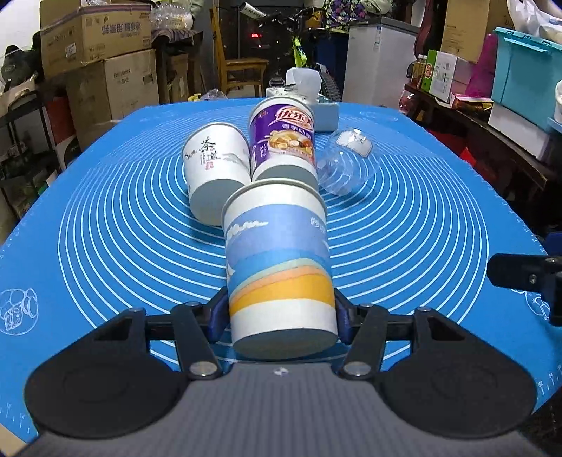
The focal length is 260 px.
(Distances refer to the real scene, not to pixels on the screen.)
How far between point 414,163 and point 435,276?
0.683ft

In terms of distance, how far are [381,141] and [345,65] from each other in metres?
1.71

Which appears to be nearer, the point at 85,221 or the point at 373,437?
the point at 373,437

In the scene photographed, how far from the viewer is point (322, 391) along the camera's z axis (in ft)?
0.17

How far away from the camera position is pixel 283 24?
1.11 meters

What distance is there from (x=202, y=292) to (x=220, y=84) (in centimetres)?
197.0

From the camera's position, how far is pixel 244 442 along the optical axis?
1.44 inches

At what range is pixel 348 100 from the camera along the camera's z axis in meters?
1.69

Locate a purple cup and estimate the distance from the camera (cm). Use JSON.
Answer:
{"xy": [283, 141], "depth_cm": 20.6}

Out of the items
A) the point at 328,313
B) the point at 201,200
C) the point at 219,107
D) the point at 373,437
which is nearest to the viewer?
the point at 373,437

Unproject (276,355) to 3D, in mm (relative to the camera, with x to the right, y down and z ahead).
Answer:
(-2, 61, 117)

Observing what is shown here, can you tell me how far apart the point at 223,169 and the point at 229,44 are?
2.95 meters

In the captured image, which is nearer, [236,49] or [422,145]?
[422,145]

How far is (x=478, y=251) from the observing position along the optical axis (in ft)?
0.64

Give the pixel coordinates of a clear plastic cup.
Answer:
(346, 163)

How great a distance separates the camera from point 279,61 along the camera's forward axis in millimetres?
1364

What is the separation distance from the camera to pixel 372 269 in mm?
180

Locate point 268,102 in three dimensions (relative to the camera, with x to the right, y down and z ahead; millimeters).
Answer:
(-13, -136, 257)

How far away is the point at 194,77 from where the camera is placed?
1.52 meters
